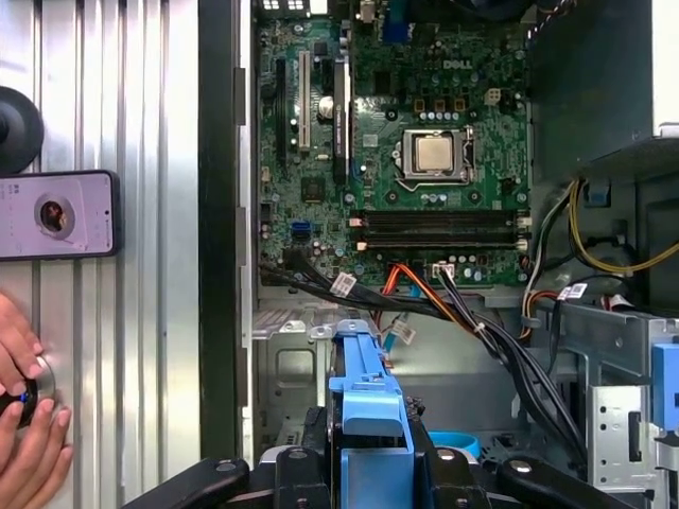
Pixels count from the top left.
Question: Range to the phone located at (58, 215)?
Answer: 38.0 cm

Question: Give me the depth of the disk located at (370, 407).
Answer: 12.4 cm

Question: Which one's nearer, the point at (234, 348) or the point at (303, 92)?
Answer: the point at (234, 348)

Question: Give me the range from the camera to the point at (516, 156).
Answer: 38.2 cm

Question: What's the camera depth reading for the point at (39, 320)?
Answer: 39.3 cm

Question: Estimate depth: the point at (122, 315).
Answer: 39.3 cm

